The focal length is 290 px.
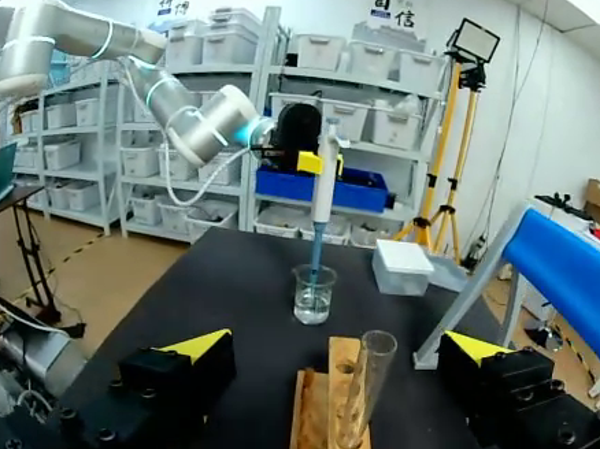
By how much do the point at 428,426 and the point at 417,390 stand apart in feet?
0.204

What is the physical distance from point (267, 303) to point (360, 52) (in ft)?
5.393

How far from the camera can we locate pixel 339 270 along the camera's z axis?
63.0 cm

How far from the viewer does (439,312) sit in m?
0.496

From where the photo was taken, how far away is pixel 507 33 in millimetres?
1647

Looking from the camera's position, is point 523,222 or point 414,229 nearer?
point 523,222

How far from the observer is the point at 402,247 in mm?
613

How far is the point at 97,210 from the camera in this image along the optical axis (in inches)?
94.53

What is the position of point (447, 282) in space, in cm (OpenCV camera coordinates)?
(30.9, 12.3, 54.7)

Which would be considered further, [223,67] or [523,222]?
[223,67]

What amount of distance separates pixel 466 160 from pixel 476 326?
2135mm

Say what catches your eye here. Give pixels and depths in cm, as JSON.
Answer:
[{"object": "test tube", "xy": [370, 386], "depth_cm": 15.4}]

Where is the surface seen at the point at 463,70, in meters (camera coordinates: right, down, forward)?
(1.098, -1.100, 1.573)

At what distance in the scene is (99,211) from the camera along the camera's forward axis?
2.369 m

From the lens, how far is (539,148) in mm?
1962

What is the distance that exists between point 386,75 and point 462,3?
4.182 feet

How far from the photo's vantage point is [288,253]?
682 mm
